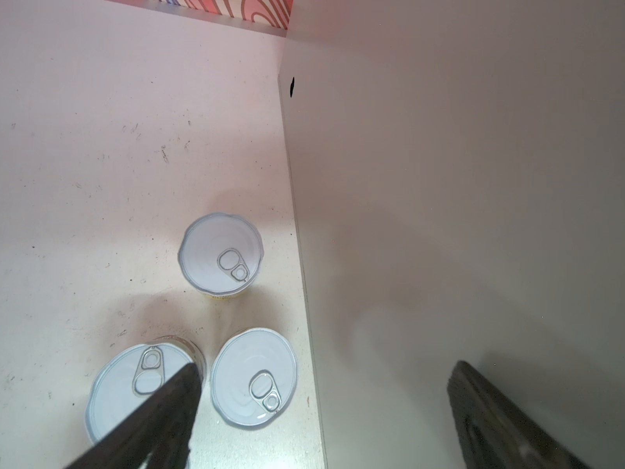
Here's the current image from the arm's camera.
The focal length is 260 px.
Query: Depth of the point at <236, 233> from the viewer?
Result: Estimated at 25.7 cm.
Query: what is distance of the point at <394, 395> to the camera
Result: Roughly 14.7 cm from the viewpoint.
Query: distance from camera to the point at <224, 28>?
Result: Around 39.1 cm.
Query: Estimate the camera's range to the point at <21, 307>.
Result: Roughly 24.9 cm from the viewpoint.
Query: what is distance between the point at <260, 389> and the point at <268, 156>
Result: About 25.7 cm.
